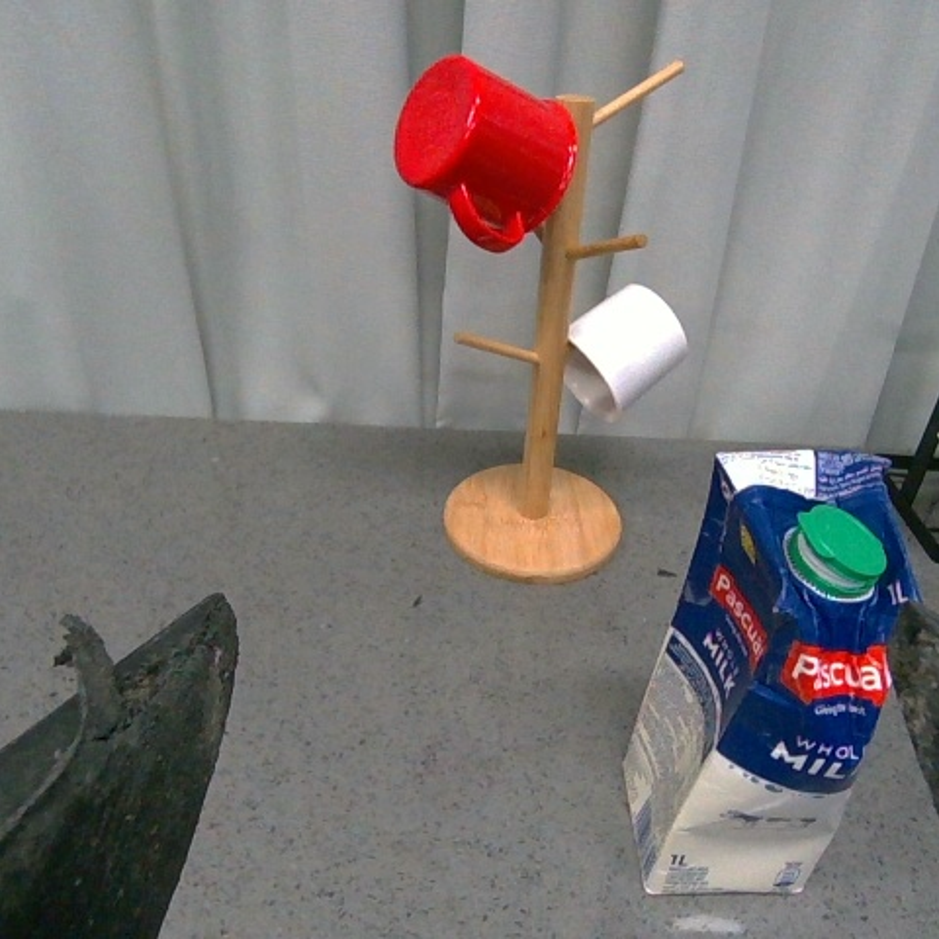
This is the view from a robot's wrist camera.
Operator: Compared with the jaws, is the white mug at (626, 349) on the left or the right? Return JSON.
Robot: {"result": "right"}
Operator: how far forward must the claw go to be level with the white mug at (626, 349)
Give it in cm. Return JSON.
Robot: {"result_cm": 39.4}
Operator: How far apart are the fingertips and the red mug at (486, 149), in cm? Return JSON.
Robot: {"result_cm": 32.8}
